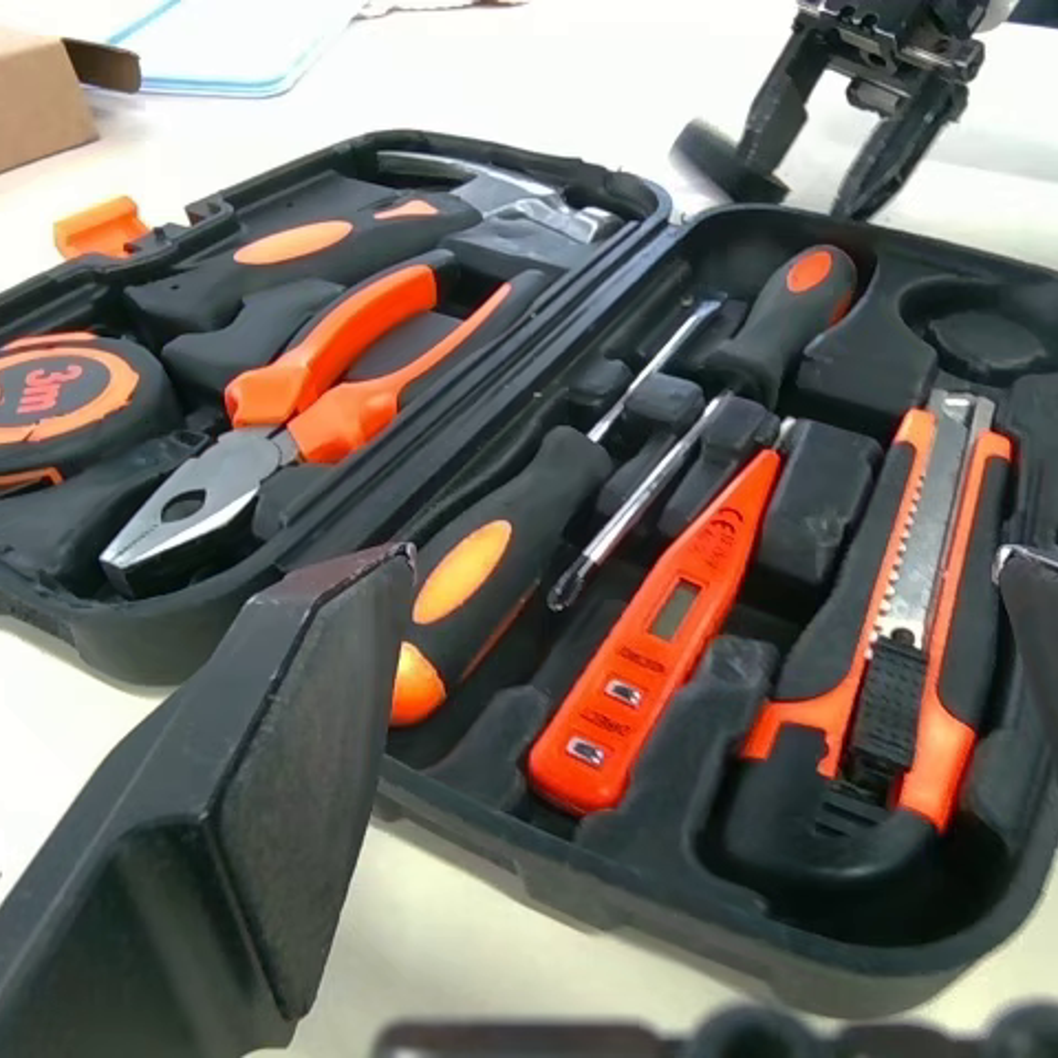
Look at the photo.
If I'm looking through this camera, how far away is the slim tester @ <662, 649>, in m? A rough figure will do.
Answer: 0.17 m
Tell me how wide the slim tester @ <662, 649> is. Measure in m. A rough figure will do.
Answer: 0.02 m
